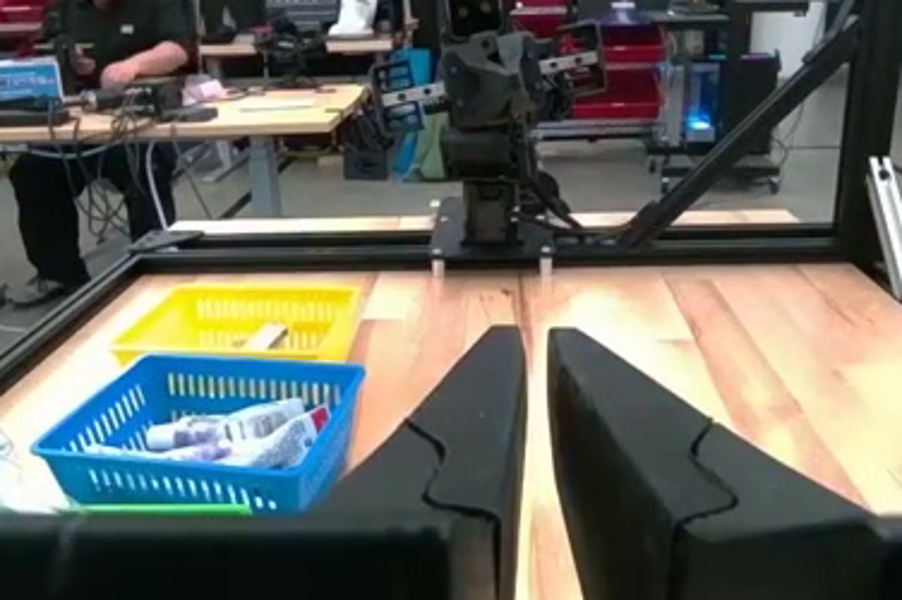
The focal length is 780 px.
**Tell me if the blue bin at (176, 385) is further right than the fingers. True or false?**
False

**Please tell me the depth of the blue bin at (176, 385) as seen from the camera. Use meters.**
Around 0.503 meters

